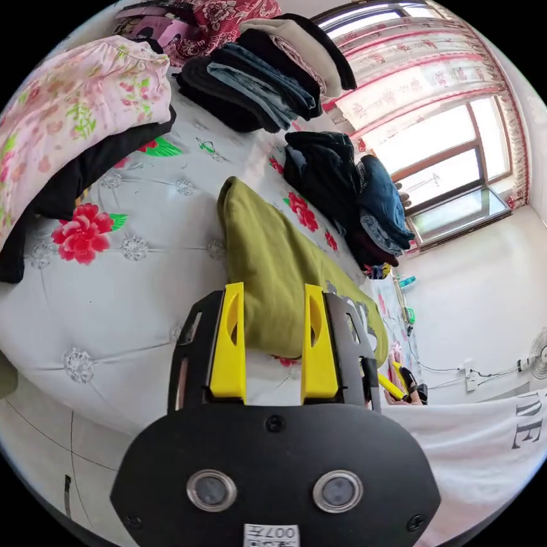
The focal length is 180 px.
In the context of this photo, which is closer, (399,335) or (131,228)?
(131,228)

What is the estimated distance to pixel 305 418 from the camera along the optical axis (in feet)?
0.14

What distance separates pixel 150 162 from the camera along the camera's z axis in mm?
247

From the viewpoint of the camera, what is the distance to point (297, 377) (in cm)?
31.1

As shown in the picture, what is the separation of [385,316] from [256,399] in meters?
1.08

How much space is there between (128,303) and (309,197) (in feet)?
2.21

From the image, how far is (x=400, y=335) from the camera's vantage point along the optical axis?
1.30 m

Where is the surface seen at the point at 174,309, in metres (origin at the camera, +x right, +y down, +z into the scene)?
(-0.130, 0.046, 0.211)

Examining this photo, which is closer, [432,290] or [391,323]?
[391,323]

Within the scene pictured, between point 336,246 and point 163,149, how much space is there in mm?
687

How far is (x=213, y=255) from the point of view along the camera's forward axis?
29.0 cm

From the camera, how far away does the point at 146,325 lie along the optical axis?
176 mm

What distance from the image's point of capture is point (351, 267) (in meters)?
0.78

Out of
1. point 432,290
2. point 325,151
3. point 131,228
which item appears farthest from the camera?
point 432,290

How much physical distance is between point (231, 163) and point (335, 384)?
50.8 centimetres

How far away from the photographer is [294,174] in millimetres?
611

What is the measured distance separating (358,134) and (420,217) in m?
1.71

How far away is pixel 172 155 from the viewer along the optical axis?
0.29 m

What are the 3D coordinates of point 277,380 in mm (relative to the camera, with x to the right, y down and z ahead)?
(6, 185, 277)

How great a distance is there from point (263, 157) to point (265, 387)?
2.216 ft

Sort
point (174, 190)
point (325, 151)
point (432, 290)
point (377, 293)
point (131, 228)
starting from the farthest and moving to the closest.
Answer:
point (432, 290) → point (377, 293) → point (325, 151) → point (174, 190) → point (131, 228)

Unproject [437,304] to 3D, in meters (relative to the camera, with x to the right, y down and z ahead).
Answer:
(2.209, 0.374, 1.757)
